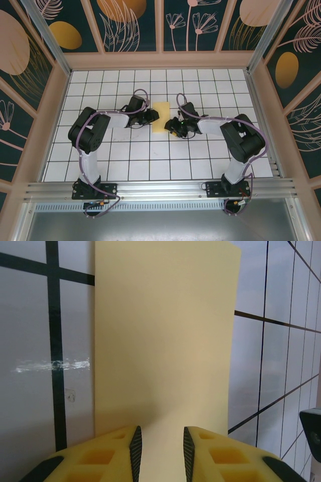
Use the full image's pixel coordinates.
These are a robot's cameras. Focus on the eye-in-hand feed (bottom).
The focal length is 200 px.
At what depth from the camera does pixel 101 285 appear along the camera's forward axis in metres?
0.080

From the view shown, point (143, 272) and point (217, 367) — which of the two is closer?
point (143, 272)

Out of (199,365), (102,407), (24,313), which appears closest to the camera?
(24,313)

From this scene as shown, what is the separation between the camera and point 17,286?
61 mm

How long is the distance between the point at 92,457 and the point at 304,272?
388mm

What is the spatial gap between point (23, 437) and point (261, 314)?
0.212m

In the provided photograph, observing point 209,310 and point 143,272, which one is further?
point 209,310

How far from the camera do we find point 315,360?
17.12 inches

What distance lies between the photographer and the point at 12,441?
0.064 metres

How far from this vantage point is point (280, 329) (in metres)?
0.246

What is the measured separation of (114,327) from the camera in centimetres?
8.6

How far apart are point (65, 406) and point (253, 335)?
0.176m

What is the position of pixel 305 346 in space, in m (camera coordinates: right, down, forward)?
(0.264, -0.029, 0.355)

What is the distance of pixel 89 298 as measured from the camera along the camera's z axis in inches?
3.05

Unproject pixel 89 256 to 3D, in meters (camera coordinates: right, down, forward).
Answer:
(-0.027, -0.041, 0.076)

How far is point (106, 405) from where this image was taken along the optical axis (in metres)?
0.086

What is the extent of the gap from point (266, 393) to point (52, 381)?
23.0 cm

